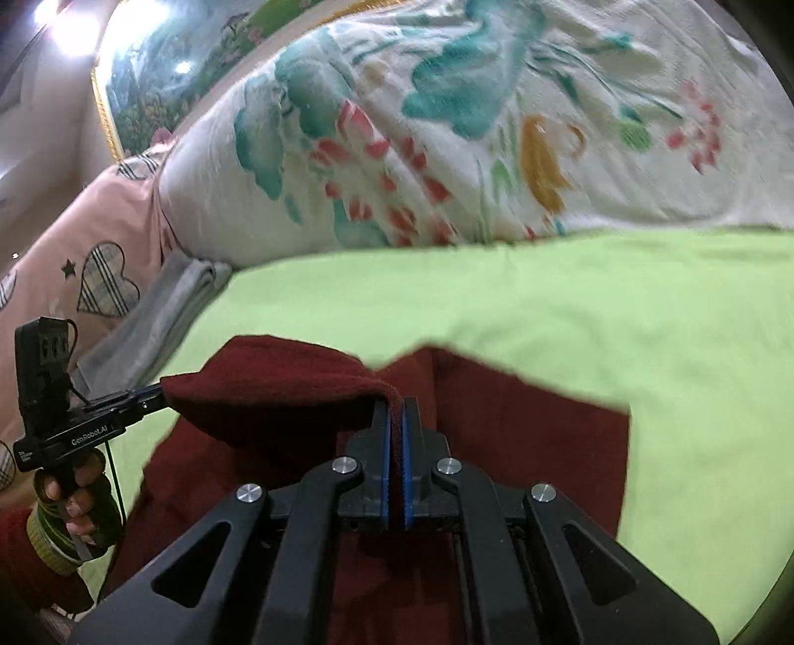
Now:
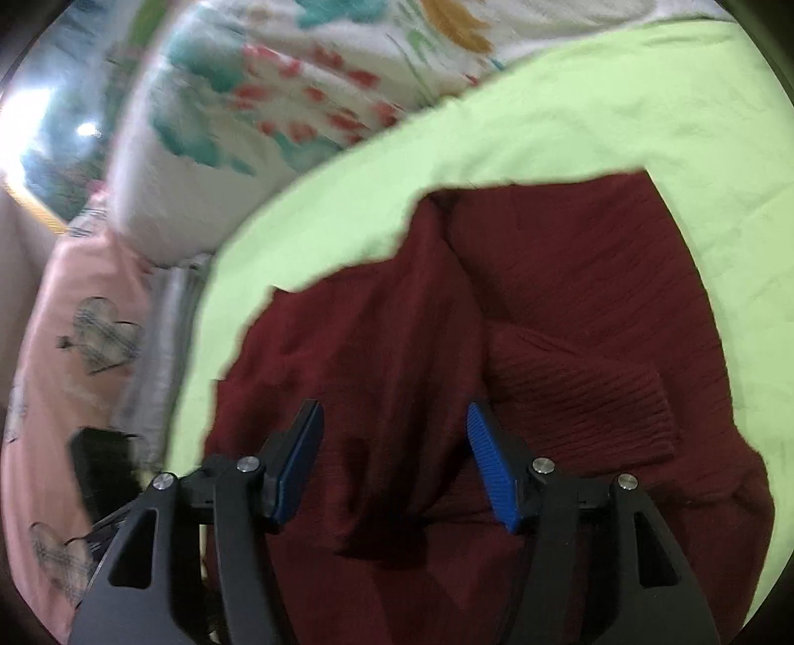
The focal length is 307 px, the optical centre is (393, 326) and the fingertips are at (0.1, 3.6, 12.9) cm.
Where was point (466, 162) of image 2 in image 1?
[487, 329]
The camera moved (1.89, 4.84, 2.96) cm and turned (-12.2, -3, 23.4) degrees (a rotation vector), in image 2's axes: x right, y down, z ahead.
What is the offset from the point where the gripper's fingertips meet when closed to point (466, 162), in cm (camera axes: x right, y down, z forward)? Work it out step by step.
In image 1: (487, 329)
Lens distortion: too large to triangulate
Depth ≈ 22.9 cm
Right of the camera ≈ 6.3 cm
Down from the camera ≈ -14.0 cm
Offset = (right, down, depth) − fingertips = (6.3, -14.0, 22.9) − (0.1, 3.6, 12.9) = (6.2, -17.6, 10.0) cm
Is that point where the fingertips would close? no
